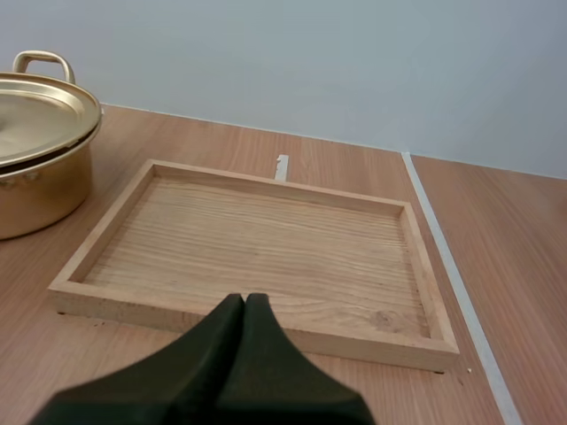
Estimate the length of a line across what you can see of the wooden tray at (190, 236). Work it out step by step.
Real size ≈ 25.8 cm
Opposite edges: (92, 233), (438, 291)
Size in pixels = √((438 − 92)² + (291 − 233)²) = 351 px
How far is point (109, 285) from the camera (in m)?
0.235
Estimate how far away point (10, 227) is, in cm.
25.2
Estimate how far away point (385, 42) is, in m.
0.386
